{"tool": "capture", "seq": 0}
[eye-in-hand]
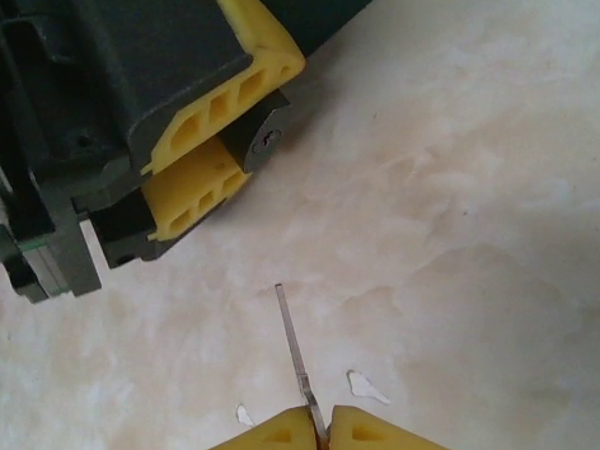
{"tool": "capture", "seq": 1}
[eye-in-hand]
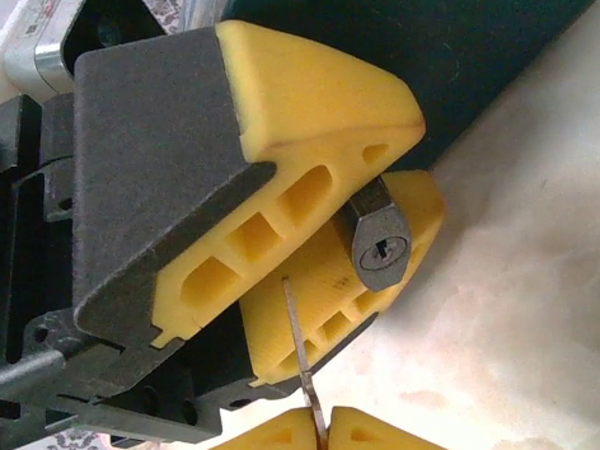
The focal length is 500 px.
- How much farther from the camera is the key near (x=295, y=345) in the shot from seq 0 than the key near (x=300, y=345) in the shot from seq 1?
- 6.5 cm.
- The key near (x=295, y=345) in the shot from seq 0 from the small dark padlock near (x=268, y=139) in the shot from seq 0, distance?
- 6.8 cm.
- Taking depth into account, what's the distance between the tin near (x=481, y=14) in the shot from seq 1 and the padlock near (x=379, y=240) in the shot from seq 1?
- 5.6 cm.
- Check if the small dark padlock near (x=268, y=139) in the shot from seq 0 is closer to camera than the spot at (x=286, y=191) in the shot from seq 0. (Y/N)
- Y.
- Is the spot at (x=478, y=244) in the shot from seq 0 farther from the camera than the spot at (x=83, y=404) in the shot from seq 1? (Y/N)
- Y.
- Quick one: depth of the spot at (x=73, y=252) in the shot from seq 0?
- 13.3 cm.
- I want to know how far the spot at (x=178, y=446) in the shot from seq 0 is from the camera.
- 19.4 cm.
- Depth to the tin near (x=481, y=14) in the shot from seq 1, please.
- 11.3 cm.
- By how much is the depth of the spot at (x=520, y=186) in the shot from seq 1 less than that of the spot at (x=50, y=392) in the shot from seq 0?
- 15.2 cm.
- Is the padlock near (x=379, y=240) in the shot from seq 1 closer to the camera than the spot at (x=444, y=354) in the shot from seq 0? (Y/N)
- Y.
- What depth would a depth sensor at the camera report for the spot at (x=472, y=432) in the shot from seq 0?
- 12.3 cm.
